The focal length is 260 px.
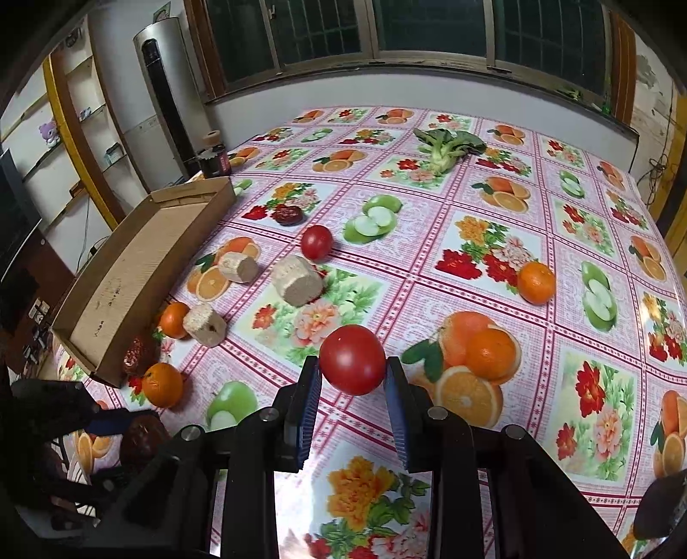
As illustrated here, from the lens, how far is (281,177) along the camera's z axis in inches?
14.45

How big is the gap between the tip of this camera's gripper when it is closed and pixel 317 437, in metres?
0.057

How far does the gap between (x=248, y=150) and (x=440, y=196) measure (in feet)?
1.418

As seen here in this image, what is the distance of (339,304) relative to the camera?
0.205 meters

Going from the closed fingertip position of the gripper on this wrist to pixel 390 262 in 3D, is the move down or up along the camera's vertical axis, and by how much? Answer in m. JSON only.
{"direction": "up", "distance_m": 0.065}

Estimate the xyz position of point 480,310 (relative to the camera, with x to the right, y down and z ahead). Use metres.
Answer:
(0.098, 0.012, 0.183)

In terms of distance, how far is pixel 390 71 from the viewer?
3.052 feet

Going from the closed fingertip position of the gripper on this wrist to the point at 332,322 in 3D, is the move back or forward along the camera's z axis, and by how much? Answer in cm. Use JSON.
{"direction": "forward", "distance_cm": 6.7}

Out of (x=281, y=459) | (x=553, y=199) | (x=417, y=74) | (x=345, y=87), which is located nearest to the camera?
(x=281, y=459)

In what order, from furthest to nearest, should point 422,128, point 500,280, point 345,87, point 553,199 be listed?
point 345,87, point 422,128, point 553,199, point 500,280

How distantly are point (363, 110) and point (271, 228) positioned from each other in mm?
468

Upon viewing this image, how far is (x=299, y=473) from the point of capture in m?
0.130

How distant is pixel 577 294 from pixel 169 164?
8.395 ft

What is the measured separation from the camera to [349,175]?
333 millimetres

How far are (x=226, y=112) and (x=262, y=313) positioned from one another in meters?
2.137

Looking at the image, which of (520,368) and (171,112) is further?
(171,112)

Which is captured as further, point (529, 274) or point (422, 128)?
point (422, 128)

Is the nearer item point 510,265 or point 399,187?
point 510,265

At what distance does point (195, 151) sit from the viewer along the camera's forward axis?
1502 mm

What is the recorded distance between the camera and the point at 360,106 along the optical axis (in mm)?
551

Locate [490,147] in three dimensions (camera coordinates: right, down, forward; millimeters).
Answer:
(248, -262, 366)

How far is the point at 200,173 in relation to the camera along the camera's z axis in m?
0.436

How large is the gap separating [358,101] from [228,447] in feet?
5.015

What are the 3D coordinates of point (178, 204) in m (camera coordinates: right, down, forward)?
(-0.298, -0.157, 0.366)

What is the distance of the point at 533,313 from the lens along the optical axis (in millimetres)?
173

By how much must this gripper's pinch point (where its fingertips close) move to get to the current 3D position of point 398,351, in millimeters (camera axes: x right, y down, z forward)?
(31, 2, 45)

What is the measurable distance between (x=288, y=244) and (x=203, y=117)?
202.8 centimetres
